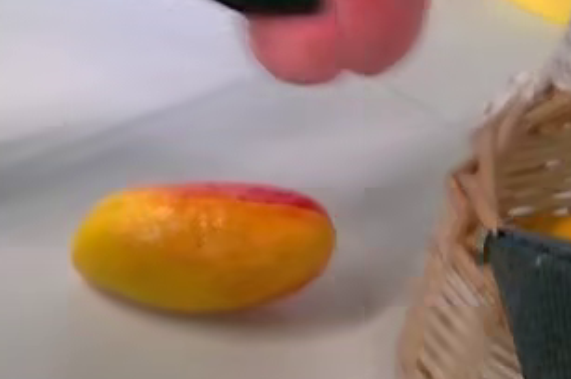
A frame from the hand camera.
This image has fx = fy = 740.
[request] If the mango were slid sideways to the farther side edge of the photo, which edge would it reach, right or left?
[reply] Right
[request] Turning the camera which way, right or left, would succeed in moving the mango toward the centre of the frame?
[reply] Left
